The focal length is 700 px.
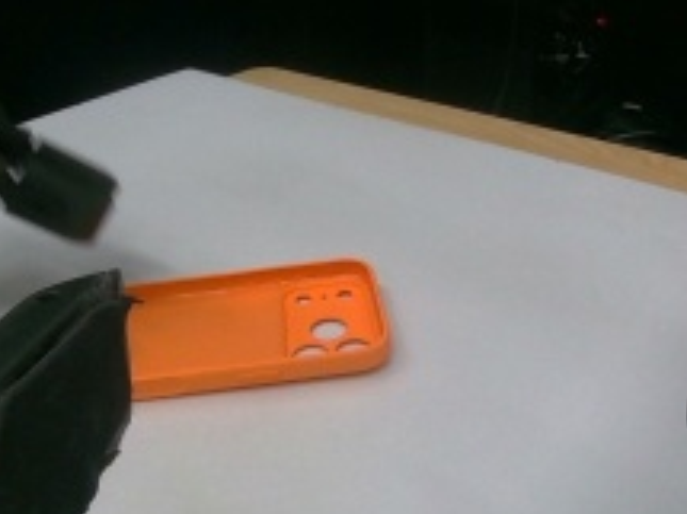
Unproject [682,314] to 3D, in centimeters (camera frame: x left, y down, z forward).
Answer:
(-15.5, 2.6, 31.6)

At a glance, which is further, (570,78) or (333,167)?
(570,78)

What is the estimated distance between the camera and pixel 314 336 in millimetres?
313

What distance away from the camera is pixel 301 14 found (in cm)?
159.2

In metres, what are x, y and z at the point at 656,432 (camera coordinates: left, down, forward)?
(-0.116, 0.065, 0.256)

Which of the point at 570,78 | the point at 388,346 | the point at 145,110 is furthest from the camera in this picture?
the point at 570,78

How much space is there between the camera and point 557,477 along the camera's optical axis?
0.791 feet

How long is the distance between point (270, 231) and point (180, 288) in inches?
3.07

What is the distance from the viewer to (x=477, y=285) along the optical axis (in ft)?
1.130

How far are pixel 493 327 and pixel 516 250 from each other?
0.233ft

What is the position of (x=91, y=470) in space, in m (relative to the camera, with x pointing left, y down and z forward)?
(0.030, 0.026, 0.083)

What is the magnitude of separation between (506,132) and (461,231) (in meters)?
0.203

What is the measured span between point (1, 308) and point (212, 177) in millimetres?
170

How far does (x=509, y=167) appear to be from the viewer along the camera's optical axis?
463 mm

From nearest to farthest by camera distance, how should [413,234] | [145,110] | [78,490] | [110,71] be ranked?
1. [78,490]
2. [413,234]
3. [145,110]
4. [110,71]

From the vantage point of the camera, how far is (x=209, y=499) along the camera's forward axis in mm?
241

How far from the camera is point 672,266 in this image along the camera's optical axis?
0.351m

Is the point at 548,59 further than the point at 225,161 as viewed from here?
Yes

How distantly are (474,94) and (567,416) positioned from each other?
1.470 meters

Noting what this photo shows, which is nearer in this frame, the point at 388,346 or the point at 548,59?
the point at 388,346

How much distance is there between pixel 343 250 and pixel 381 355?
0.335 ft

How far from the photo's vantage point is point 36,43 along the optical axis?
3.708ft

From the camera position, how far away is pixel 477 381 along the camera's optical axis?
285mm
